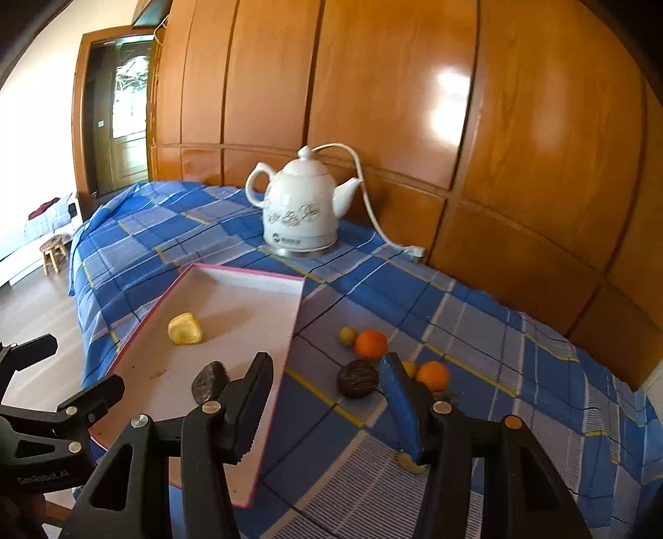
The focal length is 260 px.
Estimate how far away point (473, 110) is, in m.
0.324
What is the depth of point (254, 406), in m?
0.080
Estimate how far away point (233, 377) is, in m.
0.253
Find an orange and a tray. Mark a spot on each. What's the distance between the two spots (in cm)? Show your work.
Orange: at (371, 345), depth ≈ 28.3 cm
Tray: at (245, 311), depth ≈ 33.6 cm
Offset in the image plane ≈ 16.6 cm
Depth offset = 33.6 − 28.3 = 5.3 cm
Straight-line distance = √(offset in the image plane² + depth offset²) = √(16.6² + 5.3²) = 17.4 cm
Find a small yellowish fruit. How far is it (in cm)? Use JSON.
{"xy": [185, 330], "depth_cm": 27.0}
